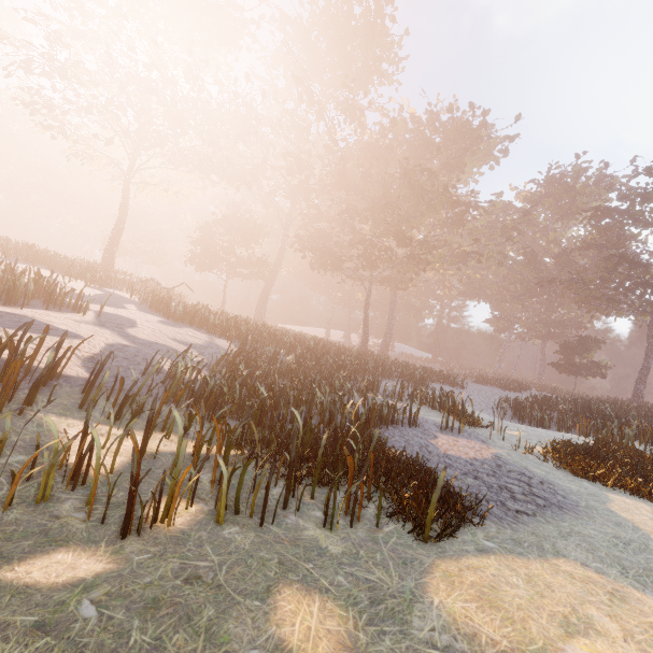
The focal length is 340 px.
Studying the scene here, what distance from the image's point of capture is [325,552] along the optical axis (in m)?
4.26

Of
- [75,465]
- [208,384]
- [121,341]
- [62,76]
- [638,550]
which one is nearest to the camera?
[75,465]

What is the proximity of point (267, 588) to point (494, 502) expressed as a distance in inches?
195

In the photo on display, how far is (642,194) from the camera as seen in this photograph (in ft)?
112

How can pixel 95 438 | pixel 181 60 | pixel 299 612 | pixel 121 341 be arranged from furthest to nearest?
pixel 181 60
pixel 121 341
pixel 95 438
pixel 299 612

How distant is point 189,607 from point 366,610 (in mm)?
1705

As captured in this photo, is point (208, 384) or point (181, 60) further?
point (181, 60)

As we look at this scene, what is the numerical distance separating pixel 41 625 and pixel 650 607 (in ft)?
21.1

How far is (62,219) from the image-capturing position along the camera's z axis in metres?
74.9

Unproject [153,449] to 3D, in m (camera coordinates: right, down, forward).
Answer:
(-3.12, 2.21, 6.12)

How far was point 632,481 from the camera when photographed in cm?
936

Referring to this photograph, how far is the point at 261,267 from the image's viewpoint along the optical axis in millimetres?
42599

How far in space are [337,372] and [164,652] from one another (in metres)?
15.9

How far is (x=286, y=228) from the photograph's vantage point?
1784 inches

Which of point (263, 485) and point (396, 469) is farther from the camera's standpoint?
point (396, 469)

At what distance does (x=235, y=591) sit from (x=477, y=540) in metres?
3.62

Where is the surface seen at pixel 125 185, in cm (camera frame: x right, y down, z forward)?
(-1698, -1188, 2892)

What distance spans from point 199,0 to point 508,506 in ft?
122

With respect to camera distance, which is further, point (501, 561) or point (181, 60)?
point (181, 60)

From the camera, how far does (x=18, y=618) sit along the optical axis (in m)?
2.70

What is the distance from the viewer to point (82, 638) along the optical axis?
2.65 metres

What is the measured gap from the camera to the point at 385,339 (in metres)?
48.5

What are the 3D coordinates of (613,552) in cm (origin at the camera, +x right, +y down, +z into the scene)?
(447, 352, 538)
